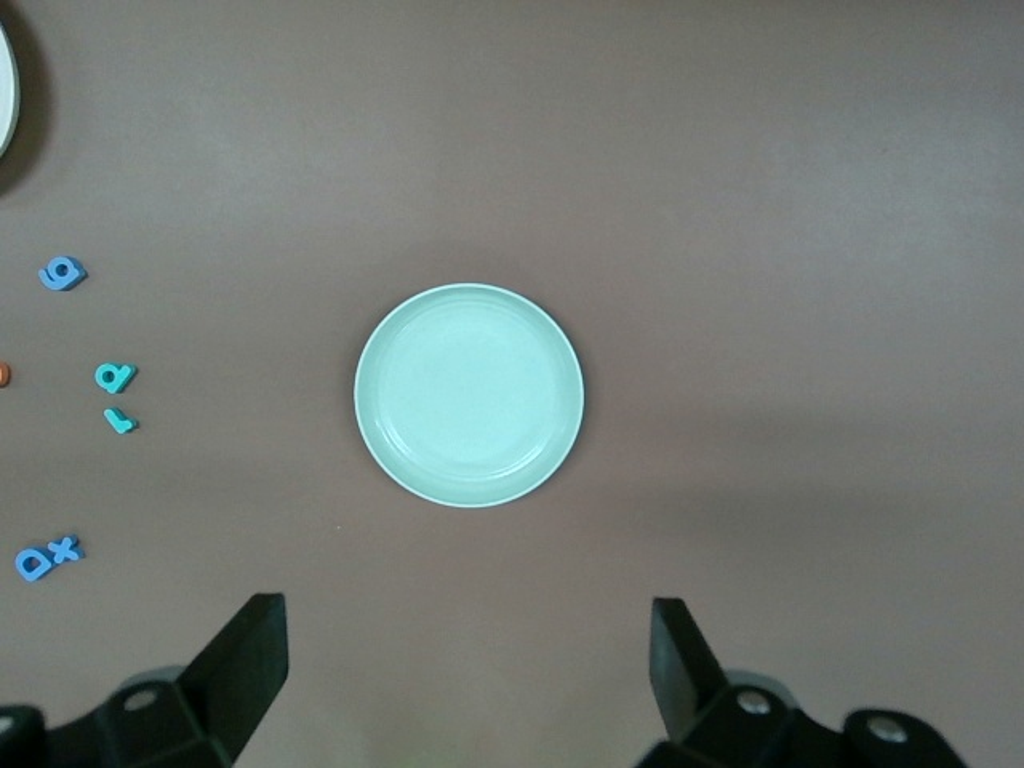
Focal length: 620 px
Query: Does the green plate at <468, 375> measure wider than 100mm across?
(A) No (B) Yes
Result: (B)
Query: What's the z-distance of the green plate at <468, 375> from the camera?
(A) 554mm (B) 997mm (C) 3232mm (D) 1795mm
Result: (A)
